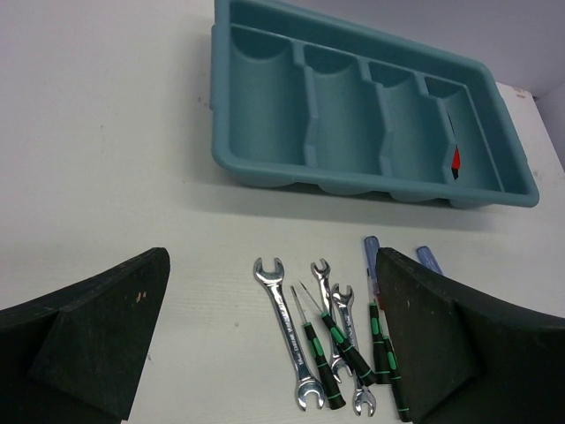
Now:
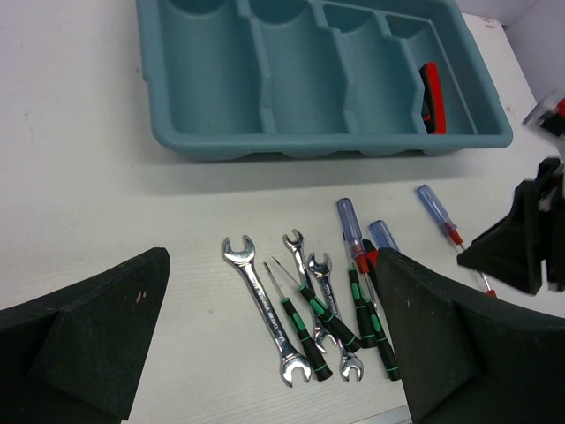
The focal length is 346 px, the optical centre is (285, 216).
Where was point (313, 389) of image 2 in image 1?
[325, 416]
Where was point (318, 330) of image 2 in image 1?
[335, 358]
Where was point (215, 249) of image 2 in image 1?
[248, 267]
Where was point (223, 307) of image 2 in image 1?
[249, 323]
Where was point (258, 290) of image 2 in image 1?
[283, 311]
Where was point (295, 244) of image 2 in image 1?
[321, 272]
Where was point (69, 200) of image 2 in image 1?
[126, 204]
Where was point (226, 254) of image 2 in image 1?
[257, 273]
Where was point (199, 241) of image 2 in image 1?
[235, 257]
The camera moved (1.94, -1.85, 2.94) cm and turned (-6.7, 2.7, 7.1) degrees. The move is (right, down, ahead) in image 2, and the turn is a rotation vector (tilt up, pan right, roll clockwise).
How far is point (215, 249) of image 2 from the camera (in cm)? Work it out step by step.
Match in image 1: (248, 267)
Lens distortion: small
With the camera's turn undone = (248, 267) rotated by (6.7, -2.7, -7.1) degrees = (236, 232)
Disparity in x = 236 - 215 = 21 px
Pixels from centre = 236 - 285 = -49 px
Depth = (focal length * move right - pixels from centre * move ahead) / disparity = (346 * 1.94 - (-49) * 2.94) / 21 = (671.24 - (-144.06)) / 21 = 815.3 / 21 = 38.8 cm
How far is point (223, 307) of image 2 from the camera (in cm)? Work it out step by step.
Match in image 1: (249, 323)
Lens distortion: small
With the camera's turn undone = (249, 323) rotated by (6.7, -2.7, -7.1) degrees = (244, 285)
Disparity in y = 285 - 307 = -22 px
Pixels from centre = 285 - 216 = 69 px
Depth = (focal length * move down - pixels from centre * move ahead) / disparity = (346 * (-1.85) - 69 * 2.94) / (-22) = (-640.1 - 202.86) / (-22) = -842.96 / (-22) = 38.3 cm
